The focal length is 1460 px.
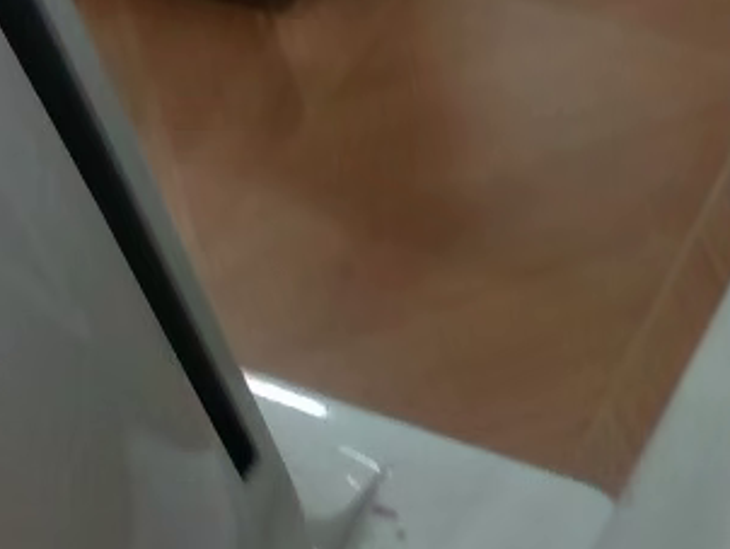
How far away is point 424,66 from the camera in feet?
4.157

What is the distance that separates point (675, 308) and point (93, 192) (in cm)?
66.0

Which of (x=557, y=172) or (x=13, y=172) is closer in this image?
(x=13, y=172)

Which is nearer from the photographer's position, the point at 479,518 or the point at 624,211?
the point at 479,518

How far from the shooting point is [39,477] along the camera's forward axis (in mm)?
542

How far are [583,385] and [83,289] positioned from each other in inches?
23.79

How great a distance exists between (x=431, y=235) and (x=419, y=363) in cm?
11.7

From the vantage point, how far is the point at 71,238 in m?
0.516

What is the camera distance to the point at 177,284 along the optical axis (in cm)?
58.3

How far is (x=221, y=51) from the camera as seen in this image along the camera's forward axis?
1.317 metres

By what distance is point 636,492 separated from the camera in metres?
0.297

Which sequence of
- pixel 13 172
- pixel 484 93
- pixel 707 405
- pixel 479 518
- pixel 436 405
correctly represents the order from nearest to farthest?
pixel 707 405
pixel 13 172
pixel 479 518
pixel 436 405
pixel 484 93

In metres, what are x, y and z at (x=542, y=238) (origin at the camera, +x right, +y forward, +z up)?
(0.140, 1.148, 0.029)

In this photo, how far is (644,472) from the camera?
0.299 m

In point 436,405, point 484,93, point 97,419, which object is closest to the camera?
point 97,419

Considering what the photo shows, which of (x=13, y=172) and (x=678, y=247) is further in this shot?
(x=678, y=247)

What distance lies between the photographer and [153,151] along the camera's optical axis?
127.1 cm

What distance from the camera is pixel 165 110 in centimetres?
129.2

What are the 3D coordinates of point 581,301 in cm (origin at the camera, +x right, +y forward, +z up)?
(16.5, 111.1, -2.0)

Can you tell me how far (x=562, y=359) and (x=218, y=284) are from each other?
28.6 centimetres

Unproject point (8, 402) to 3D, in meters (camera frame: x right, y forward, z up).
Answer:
(-0.120, 0.510, -0.043)

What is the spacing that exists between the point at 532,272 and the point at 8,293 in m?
0.688

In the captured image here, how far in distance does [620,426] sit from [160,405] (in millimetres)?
522
